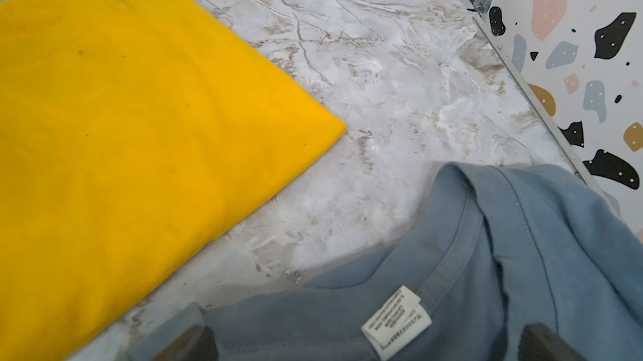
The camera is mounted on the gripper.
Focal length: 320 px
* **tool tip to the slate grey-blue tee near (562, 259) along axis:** 7 centimetres
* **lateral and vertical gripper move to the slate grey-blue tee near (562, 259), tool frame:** right 10 centimetres, down 4 centimetres
